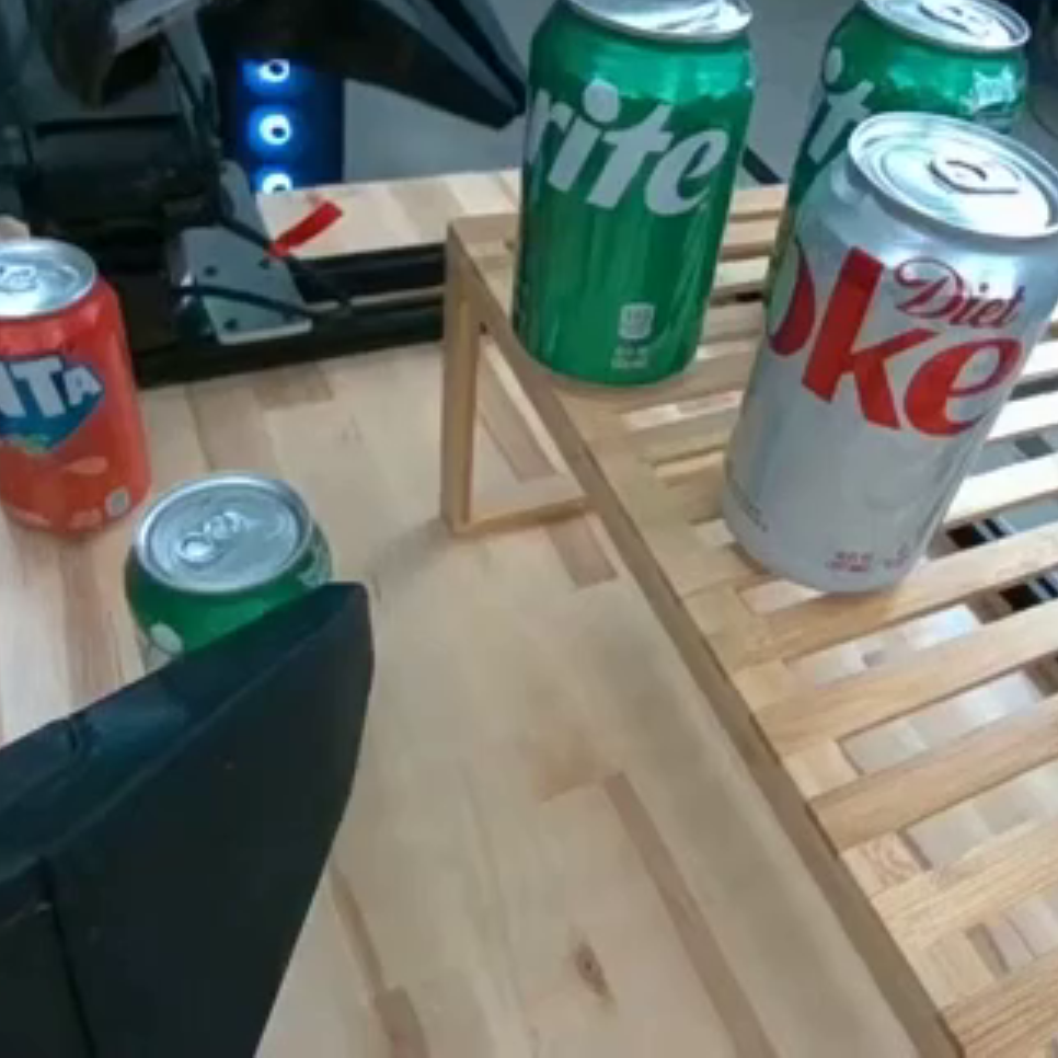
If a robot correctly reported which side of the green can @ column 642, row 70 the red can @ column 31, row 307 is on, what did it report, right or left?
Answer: Left
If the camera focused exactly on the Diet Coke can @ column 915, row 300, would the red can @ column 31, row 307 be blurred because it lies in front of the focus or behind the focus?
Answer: Behind the focus
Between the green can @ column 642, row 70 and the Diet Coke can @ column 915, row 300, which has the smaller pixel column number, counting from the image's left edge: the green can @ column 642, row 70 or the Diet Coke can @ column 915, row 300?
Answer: The green can
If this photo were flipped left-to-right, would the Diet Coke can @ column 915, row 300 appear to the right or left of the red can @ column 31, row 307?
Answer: Left
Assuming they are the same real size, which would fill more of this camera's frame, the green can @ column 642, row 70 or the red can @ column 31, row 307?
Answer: The green can
